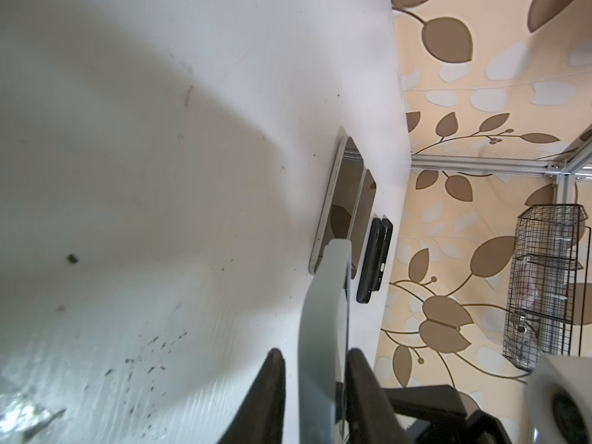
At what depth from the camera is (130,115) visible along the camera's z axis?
0.330ft

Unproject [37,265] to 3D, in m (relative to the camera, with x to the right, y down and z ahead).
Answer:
(-0.081, 0.013, 0.086)

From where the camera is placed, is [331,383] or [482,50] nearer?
[331,383]

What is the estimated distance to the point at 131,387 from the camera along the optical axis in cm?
11.7

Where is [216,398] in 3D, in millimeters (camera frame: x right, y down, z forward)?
(-50, 106, 165)

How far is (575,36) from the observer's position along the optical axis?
0.348 meters

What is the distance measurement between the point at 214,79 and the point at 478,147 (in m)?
0.806

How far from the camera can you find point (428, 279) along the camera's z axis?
2.469 feet

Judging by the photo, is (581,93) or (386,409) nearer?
(386,409)

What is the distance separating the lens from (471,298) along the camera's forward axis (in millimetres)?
689

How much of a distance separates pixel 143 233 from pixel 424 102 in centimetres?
65.7

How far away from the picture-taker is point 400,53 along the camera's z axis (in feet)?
1.540

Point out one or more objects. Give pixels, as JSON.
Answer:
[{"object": "phone", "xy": [323, 307]}]

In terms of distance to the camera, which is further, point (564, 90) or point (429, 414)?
point (564, 90)

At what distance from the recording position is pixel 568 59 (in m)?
0.380

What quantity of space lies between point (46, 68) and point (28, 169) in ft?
0.094

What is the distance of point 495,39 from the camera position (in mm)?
390

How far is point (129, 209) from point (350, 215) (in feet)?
0.801
